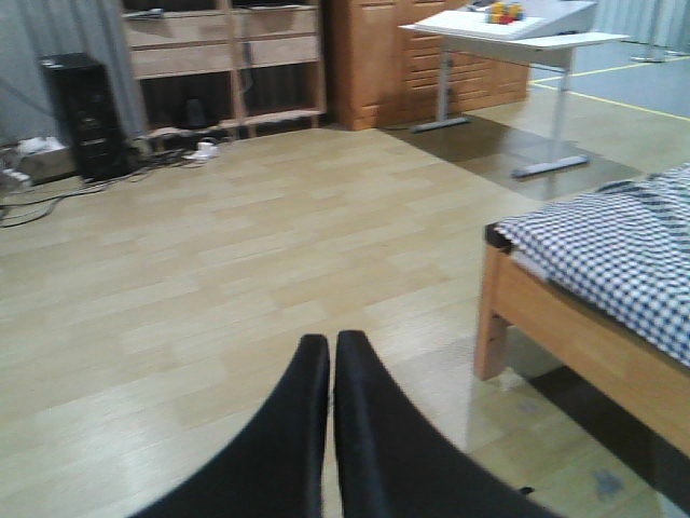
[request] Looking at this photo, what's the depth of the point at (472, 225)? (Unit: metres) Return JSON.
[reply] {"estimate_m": 2.26}
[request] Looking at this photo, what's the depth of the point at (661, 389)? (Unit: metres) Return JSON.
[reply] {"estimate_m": 0.95}
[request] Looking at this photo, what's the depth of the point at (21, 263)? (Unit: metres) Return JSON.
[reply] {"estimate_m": 2.09}
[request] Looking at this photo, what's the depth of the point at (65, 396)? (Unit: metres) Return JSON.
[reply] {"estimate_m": 1.42}
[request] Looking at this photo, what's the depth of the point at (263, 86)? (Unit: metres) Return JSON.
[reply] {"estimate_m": 3.50}
